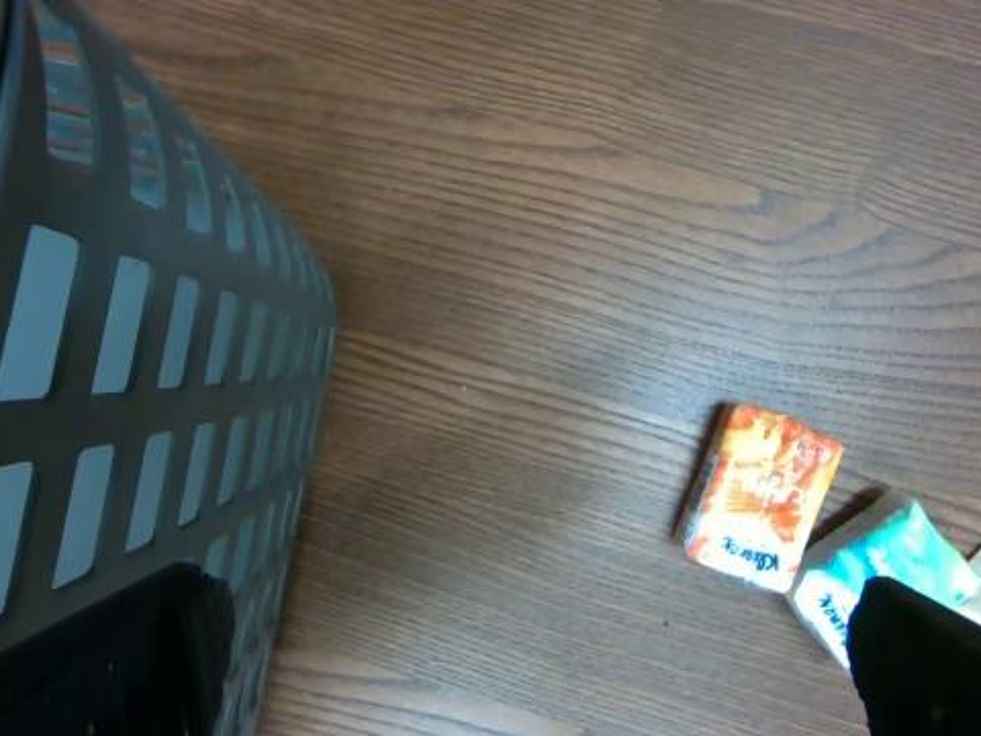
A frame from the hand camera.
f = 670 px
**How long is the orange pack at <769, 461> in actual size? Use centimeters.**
7.7 cm

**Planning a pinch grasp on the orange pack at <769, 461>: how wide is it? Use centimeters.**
5.5 cm

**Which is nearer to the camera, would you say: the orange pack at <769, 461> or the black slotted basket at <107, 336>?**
The black slotted basket

